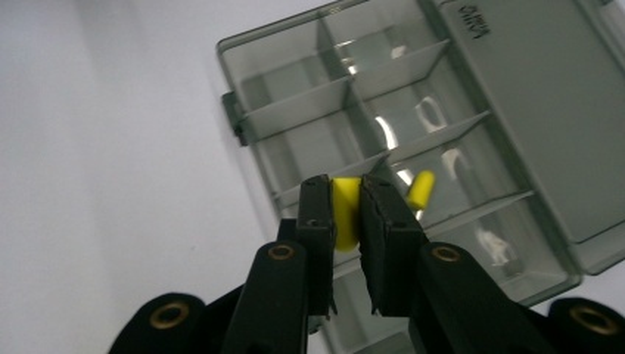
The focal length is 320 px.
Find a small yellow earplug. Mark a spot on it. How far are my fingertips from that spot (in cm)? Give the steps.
Where the fingertips would meet: pixel (337, 195), depth ≈ 11.2 cm
Small yellow earplug: pixel (345, 185), depth ≈ 9.0 cm
Forward = object depth − fingertip depth = 9.0 − 11.2 = -2.2 cm
Right of the fingertips ≈ 0.1 cm
Down from the fingertips ≈ -0.4 cm
Distance = √(forward² + right² + down²) = √((-2.2)² + 0.1² + (-0.4)²) = 2.2 cm
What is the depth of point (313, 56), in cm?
22.8
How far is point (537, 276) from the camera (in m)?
0.182
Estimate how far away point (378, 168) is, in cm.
19.5
